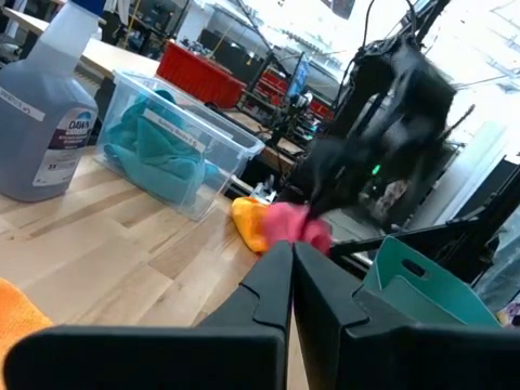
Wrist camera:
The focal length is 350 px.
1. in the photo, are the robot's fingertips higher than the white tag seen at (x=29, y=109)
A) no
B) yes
A)
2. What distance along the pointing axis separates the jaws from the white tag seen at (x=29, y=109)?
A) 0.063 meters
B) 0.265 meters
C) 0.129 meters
B)
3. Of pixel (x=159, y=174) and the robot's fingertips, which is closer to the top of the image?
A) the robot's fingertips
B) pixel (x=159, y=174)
B)
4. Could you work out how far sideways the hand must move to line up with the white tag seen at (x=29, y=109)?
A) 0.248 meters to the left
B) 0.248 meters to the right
A)
